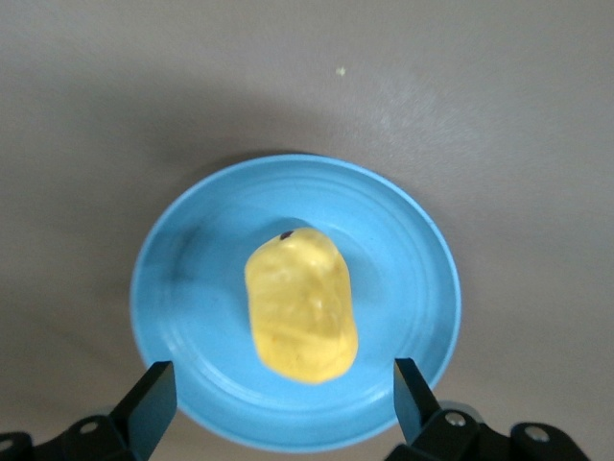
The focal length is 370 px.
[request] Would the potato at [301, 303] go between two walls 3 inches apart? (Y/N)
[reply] Y
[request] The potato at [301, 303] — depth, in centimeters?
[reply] 19.2 centimeters
